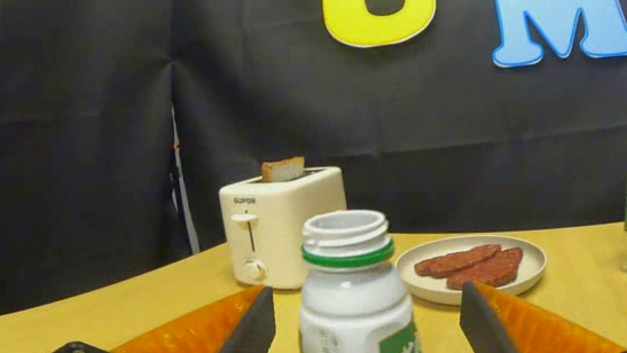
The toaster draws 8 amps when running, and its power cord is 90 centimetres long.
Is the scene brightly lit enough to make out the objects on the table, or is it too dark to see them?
Bright enough to see them

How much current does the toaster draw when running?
The toaster draws 8 amps when running.

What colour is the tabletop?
Yellow

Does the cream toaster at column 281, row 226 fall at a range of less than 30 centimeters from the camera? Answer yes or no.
no

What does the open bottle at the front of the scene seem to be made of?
White plastic

